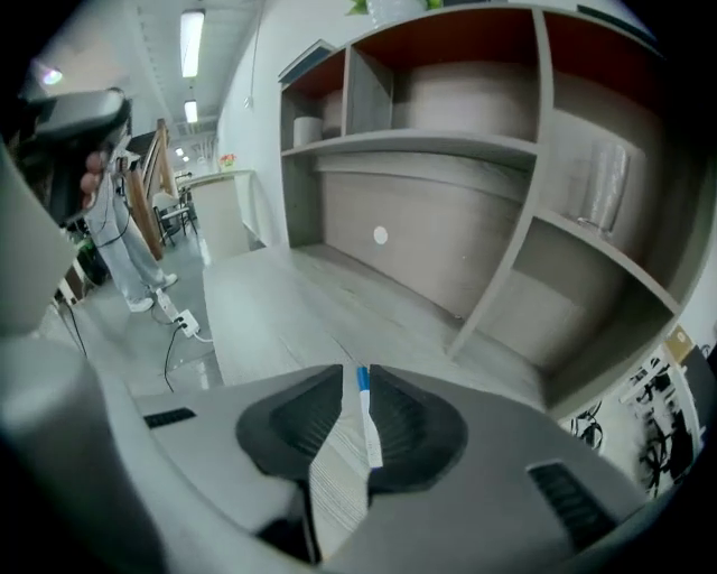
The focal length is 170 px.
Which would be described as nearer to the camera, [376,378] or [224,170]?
[376,378]

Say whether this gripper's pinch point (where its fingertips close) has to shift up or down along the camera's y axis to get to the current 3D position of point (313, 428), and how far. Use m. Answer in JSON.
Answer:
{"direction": "down", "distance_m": 0.026}

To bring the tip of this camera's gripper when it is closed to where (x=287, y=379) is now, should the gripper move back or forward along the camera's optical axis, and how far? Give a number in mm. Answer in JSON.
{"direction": "back", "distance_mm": 27}

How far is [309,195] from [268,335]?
1.612 ft

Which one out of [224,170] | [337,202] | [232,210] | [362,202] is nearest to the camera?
[362,202]

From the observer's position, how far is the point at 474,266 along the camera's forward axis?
0.300 m

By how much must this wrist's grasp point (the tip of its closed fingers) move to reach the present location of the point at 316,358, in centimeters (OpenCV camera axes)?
(-6.1, 7.2, 15.7)

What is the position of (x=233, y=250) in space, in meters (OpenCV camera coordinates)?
(-0.827, -0.218, 0.969)

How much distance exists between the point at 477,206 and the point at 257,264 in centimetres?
60.8

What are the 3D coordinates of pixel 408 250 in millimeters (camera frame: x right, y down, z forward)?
(127, -82, 408)

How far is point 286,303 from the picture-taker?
0.367m

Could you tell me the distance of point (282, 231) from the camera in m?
1.005

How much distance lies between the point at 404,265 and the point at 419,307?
119 mm

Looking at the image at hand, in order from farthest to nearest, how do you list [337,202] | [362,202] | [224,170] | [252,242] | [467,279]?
[252,242] > [224,170] > [337,202] > [362,202] > [467,279]

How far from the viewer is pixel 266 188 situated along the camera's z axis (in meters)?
0.997

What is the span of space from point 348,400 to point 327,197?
1.901 feet

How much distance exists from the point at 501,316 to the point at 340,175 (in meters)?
0.564

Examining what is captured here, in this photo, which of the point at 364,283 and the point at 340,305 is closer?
the point at 340,305

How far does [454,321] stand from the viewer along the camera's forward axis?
349 mm

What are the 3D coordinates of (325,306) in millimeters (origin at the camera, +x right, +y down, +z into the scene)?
(-71, 52, 368)

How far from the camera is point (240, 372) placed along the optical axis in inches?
8.68

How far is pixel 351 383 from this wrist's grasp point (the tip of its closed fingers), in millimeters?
159

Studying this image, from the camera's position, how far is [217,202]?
0.761 m

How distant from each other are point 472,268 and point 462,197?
14.1cm

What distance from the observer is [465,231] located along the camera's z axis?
0.948 feet

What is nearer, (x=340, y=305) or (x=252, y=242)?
(x=340, y=305)

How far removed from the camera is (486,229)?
257mm
